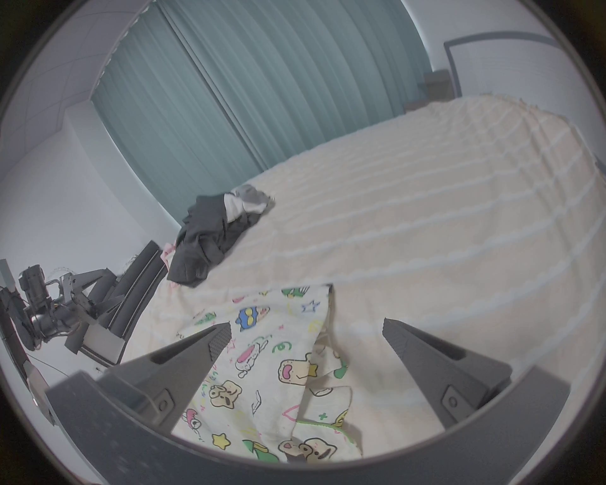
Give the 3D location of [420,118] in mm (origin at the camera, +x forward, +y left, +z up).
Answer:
(594, -604, 639)

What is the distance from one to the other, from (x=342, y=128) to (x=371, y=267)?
137.4cm

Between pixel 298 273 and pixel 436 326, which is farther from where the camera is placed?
pixel 298 273

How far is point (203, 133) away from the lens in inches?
48.15

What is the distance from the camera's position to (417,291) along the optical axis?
167 mm

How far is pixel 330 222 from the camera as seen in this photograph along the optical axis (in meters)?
0.348

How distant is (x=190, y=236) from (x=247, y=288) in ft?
0.770

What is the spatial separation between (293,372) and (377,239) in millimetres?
222

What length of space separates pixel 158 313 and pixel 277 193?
0.665 m

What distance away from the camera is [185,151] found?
1340 millimetres

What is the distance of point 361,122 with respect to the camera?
3.626 feet

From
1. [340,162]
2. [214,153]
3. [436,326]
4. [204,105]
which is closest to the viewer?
[436,326]

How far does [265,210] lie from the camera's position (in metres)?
0.589

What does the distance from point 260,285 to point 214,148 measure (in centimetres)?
162.4

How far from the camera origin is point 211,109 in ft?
3.524

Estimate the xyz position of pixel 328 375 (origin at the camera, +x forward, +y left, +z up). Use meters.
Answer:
(0.153, -0.030, -0.150)

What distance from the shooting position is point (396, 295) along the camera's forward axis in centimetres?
17.8

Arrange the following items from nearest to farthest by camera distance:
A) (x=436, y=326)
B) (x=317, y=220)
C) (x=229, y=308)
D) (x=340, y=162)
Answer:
(x=436, y=326), (x=229, y=308), (x=317, y=220), (x=340, y=162)

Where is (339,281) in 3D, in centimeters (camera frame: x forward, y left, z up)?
(23.6, -5.5, -5.7)

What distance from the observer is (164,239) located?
71.03 inches

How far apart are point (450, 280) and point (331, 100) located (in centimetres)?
144.2

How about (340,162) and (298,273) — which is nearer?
(298,273)

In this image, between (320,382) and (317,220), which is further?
(317,220)
